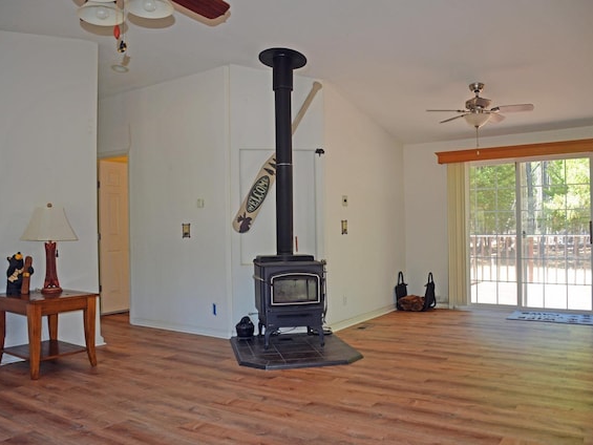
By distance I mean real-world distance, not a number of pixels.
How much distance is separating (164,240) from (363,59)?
2.89 metres

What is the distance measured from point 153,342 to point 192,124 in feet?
7.56

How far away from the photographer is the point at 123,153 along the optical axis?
5.96 m

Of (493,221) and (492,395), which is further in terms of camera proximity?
(493,221)

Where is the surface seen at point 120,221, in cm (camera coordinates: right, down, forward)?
(-239, -1, 676)

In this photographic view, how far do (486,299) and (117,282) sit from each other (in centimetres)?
500

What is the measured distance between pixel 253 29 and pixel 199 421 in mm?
3088

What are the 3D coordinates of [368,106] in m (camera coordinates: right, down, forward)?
(0.87, -1.39, 5.99)

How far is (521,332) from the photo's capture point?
5231mm

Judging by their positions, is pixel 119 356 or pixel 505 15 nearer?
pixel 505 15

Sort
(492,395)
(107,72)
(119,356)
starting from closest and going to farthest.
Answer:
(492,395)
(119,356)
(107,72)

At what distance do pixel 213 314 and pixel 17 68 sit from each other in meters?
2.89

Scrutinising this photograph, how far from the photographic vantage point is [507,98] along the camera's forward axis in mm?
5360

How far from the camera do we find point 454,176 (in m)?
6.86

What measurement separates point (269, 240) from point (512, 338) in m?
2.63

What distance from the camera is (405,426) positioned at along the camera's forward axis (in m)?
2.77

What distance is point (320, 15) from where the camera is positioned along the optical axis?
154 inches

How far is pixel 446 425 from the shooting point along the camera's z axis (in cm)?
277

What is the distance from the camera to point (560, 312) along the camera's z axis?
6.25m

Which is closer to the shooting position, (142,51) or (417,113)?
(142,51)

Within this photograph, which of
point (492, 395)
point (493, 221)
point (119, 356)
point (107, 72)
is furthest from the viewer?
point (493, 221)

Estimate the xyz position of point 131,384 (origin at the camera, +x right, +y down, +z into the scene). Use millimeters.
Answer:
(-1188, 1169, 3600)

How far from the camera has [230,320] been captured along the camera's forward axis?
508 cm
